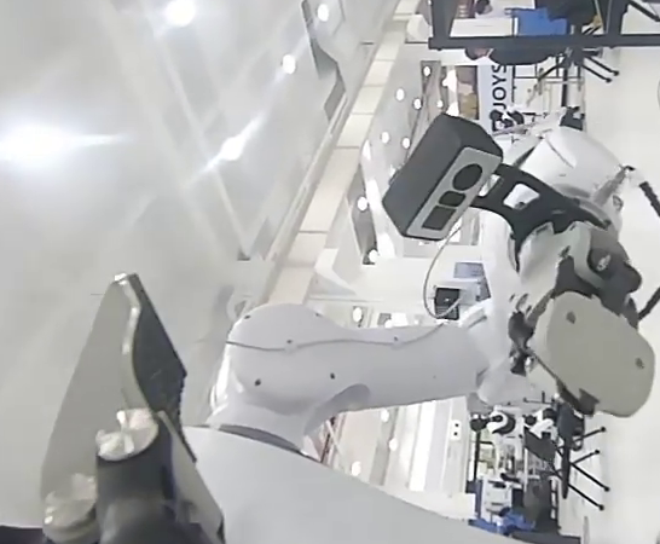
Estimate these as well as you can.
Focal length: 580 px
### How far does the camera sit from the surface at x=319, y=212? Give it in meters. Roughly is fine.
6.61 m

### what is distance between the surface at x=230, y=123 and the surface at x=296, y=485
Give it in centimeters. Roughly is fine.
547 cm

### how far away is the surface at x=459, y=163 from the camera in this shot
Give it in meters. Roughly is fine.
0.29 m

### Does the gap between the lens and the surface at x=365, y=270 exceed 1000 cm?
no

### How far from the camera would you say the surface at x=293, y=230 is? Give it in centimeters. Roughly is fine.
657 cm

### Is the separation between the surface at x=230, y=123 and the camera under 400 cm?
no

